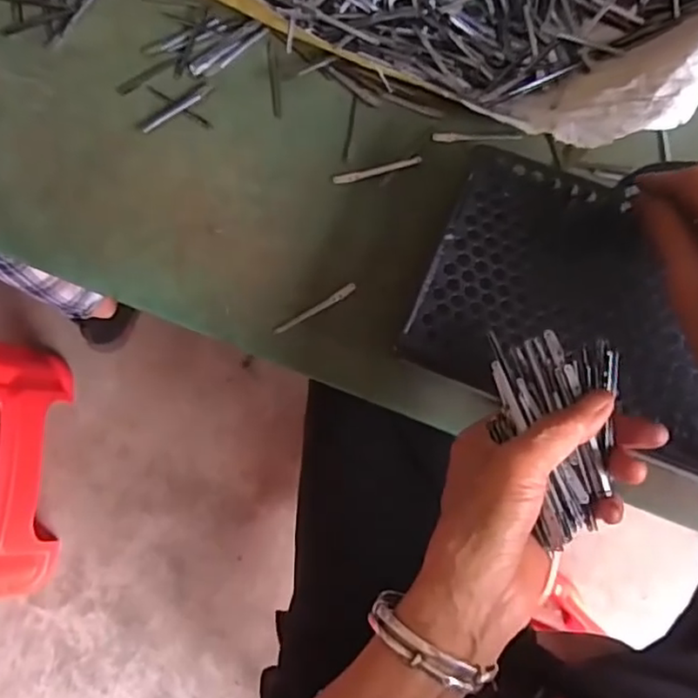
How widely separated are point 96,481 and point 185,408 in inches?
7.41

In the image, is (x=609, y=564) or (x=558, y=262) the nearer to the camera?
(x=558, y=262)

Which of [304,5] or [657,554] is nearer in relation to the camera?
[304,5]

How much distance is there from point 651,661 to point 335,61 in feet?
1.713

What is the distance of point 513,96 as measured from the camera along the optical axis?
0.470 meters

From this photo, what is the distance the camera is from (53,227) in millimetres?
478

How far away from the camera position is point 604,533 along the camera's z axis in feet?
3.136

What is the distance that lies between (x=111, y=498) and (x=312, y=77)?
0.798 metres

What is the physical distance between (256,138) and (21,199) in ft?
0.618

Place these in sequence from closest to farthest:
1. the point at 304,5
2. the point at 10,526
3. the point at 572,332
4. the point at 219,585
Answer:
1. the point at 572,332
2. the point at 304,5
3. the point at 10,526
4. the point at 219,585

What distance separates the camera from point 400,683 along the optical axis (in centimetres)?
27.7

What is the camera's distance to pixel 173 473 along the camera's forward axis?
103.2 centimetres

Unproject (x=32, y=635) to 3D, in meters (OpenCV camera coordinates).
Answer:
(-0.504, 0.457, 0.987)

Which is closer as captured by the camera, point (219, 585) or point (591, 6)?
point (591, 6)

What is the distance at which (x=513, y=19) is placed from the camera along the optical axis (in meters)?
0.486

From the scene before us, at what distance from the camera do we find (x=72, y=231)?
1.570 feet

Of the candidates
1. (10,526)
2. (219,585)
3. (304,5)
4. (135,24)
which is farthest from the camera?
(219,585)

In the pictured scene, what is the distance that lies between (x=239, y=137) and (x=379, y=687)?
0.392 metres

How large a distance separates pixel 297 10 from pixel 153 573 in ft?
2.838

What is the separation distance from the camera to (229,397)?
3.406ft

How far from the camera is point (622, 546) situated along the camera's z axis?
0.951 metres

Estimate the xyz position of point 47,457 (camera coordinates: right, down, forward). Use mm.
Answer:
(-501, 180, 1028)

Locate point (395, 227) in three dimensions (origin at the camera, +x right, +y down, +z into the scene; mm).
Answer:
(35, -90, 460)
